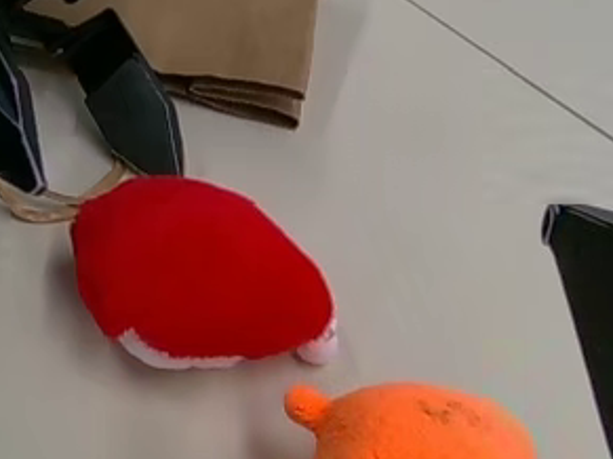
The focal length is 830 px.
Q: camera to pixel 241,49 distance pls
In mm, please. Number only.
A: 336
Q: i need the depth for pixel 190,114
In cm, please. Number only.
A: 33.2
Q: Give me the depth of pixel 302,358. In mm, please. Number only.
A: 246
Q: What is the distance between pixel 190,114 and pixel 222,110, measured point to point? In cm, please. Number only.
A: 1.4
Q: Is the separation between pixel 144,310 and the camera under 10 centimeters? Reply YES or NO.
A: NO.
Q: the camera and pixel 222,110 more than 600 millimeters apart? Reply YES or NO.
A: NO.
